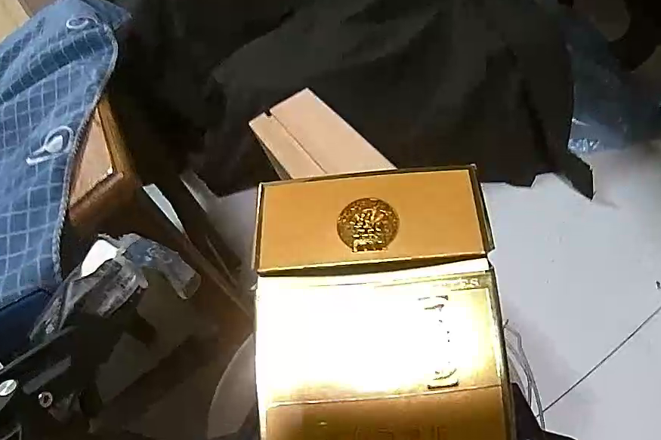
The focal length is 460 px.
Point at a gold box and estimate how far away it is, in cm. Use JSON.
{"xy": [385, 409], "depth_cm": 9.1}
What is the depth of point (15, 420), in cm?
8.7
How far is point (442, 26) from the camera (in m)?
0.653
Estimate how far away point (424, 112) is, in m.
0.664
